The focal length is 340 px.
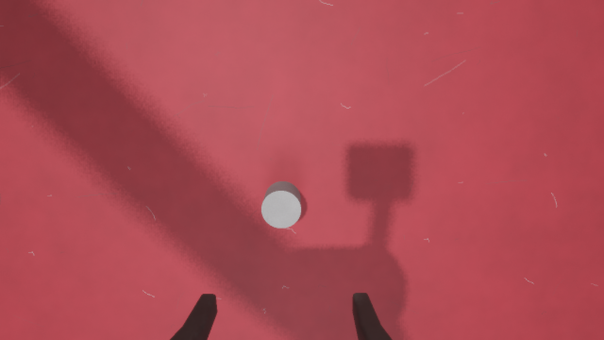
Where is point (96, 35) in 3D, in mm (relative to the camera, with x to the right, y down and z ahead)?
(-146, -95, 239)

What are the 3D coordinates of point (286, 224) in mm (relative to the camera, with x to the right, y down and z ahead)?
(-11, 39, 245)

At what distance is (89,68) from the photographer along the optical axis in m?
0.244

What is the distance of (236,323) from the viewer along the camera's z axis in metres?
0.293

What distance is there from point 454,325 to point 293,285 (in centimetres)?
14.7

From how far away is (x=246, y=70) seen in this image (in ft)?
0.808

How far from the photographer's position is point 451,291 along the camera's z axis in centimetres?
29.0

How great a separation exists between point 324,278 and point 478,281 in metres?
0.132

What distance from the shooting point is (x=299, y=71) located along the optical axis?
24.7 cm

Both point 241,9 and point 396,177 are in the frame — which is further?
point 396,177

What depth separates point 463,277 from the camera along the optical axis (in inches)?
11.29

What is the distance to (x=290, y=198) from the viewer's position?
0.241m

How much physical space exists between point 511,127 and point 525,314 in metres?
0.167

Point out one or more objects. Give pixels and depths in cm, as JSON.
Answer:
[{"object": "cap", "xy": [281, 205], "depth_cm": 24.2}]

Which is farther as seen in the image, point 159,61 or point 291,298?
point 291,298

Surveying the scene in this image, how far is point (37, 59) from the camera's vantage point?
0.242 m

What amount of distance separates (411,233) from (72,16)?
0.300 meters
